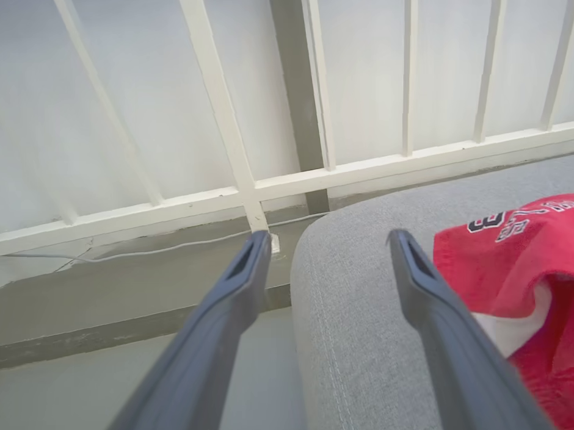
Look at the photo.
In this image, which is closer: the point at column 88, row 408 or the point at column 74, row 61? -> the point at column 88, row 408
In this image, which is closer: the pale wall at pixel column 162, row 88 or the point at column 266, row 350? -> the point at column 266, row 350
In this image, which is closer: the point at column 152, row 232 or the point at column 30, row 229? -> the point at column 30, row 229
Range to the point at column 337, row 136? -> about 0.862 metres
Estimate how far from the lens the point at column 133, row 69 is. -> about 0.765 metres
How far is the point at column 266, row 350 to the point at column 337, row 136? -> about 0.593 metres
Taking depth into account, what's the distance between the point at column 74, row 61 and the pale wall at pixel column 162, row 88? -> about 0.194 metres
